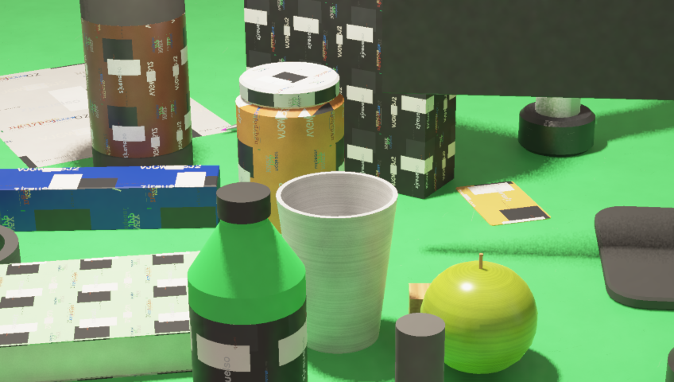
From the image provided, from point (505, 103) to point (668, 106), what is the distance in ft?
0.55

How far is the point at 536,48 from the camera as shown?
95.5 centimetres

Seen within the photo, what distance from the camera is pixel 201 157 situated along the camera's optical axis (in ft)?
4.03

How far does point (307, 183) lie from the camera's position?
899 mm

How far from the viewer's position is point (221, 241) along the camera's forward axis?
723 mm

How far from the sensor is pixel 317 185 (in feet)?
2.96

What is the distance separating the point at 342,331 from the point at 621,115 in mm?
561

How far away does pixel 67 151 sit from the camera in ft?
4.08

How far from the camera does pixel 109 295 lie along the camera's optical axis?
2.951 feet

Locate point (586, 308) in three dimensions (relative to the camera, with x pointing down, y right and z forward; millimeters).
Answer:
(84, 179, 940)

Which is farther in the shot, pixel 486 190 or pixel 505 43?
pixel 486 190

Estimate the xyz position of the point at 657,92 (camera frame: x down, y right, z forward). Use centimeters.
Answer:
(-7.2, 23.4, 95.8)

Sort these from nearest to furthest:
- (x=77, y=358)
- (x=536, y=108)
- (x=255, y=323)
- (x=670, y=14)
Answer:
(x=255, y=323) < (x=77, y=358) < (x=670, y=14) < (x=536, y=108)

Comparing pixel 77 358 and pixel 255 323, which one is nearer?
pixel 255 323

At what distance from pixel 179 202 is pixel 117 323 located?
219 mm

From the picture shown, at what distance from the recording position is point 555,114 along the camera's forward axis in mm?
1217

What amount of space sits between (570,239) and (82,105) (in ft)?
1.87
